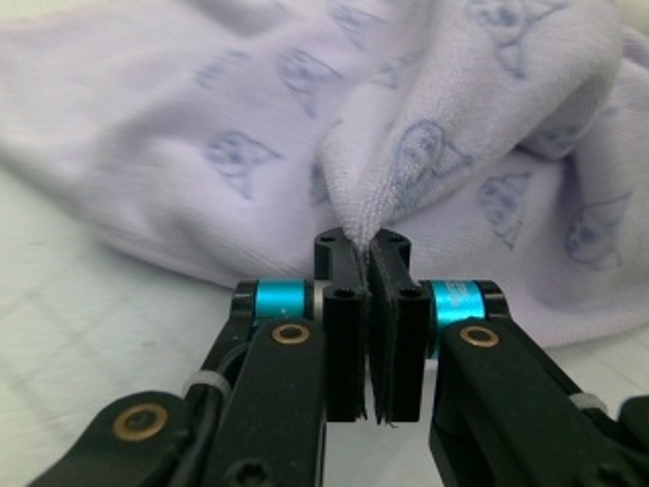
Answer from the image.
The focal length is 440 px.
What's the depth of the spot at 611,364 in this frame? 16.9 cm
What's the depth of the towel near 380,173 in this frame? 12.0 cm
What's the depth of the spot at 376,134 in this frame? 13.8 cm
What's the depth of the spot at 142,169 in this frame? 14.8 cm
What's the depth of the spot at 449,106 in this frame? 12.6 cm
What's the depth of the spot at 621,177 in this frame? 15.8 cm
